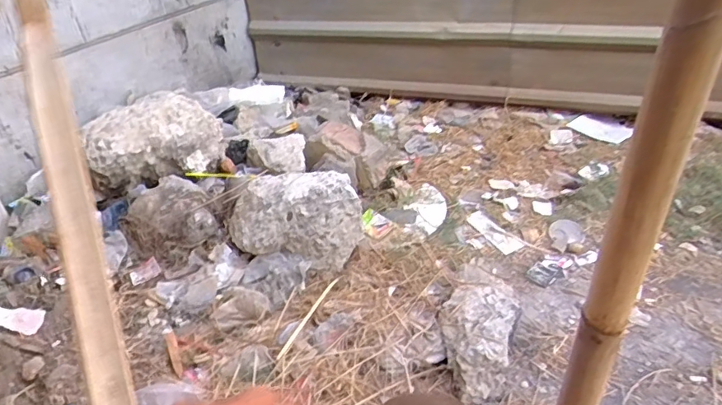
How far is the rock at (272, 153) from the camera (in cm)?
154.1
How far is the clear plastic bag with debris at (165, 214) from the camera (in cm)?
136.4
